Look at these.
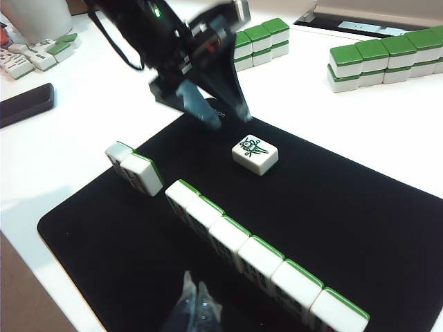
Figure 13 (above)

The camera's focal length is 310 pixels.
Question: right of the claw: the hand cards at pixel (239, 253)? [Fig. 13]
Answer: Yes.

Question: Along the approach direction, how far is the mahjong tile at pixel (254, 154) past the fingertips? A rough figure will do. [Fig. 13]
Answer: Roughly 242 millimetres.

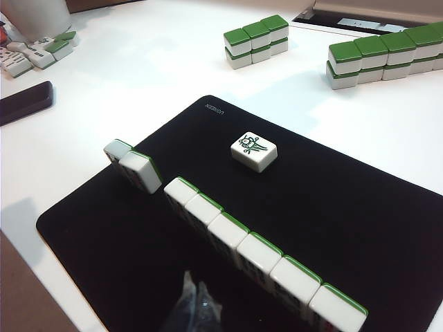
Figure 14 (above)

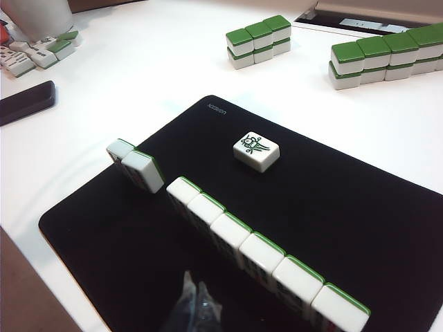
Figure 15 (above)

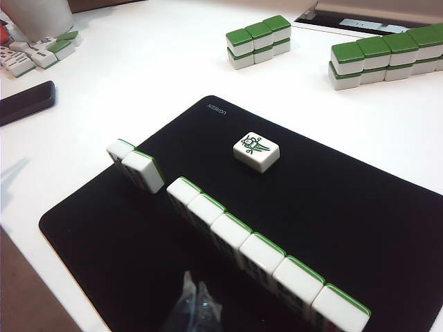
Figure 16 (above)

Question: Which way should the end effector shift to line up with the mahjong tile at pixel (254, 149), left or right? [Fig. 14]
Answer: Right.

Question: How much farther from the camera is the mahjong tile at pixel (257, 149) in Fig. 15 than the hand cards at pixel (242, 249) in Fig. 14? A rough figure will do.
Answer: 103 millimetres.

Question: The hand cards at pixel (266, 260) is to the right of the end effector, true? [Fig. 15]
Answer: Yes.

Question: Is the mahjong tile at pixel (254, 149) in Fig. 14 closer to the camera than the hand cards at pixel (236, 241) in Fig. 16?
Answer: No.

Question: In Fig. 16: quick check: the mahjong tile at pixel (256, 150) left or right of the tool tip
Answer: Right.

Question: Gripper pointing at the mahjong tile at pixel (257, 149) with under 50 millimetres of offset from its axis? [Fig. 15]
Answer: No.

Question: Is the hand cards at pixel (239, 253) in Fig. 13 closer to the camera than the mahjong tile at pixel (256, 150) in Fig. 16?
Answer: Yes.

